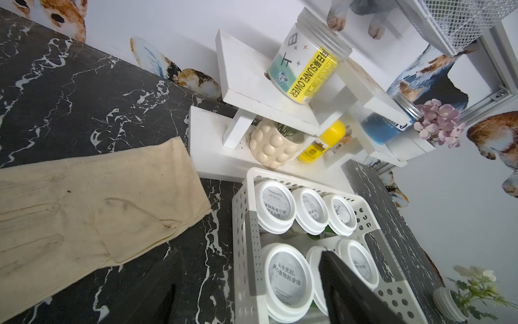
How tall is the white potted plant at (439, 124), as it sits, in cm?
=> approx. 27.1 cm
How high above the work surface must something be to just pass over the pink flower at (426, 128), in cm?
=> approx. 24.2 cm
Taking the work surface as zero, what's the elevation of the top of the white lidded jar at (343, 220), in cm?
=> approx. 9.0 cm
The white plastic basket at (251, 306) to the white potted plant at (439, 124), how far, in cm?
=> approx. 43.3 cm
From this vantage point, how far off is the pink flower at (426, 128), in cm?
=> approx. 34.6 cm
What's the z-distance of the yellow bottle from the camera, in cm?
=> approx. 44.4 cm
